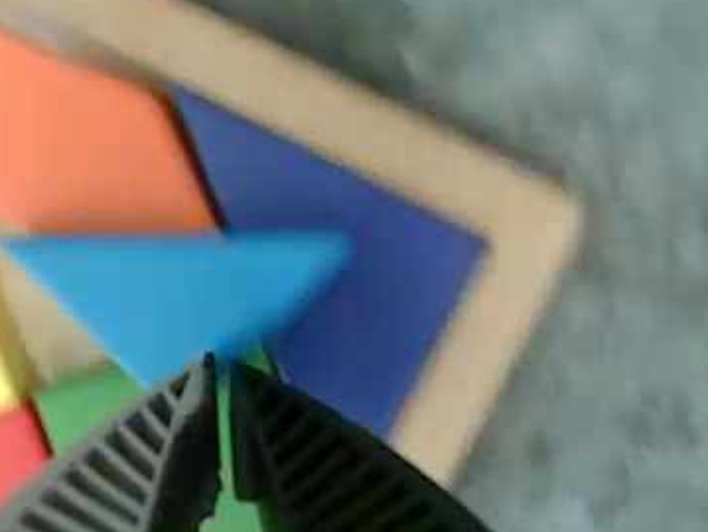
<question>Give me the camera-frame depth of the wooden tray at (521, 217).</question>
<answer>0.123 metres.</answer>
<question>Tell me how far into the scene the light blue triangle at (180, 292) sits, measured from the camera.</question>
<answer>0.124 metres.</answer>
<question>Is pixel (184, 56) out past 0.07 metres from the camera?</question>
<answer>Yes.</answer>
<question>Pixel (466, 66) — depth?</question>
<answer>0.129 metres.</answer>
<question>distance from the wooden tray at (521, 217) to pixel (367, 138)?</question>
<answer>0.024 metres.</answer>
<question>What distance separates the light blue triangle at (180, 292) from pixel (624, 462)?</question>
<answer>0.071 metres.</answer>
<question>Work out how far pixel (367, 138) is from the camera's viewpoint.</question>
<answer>0.122 metres.</answer>
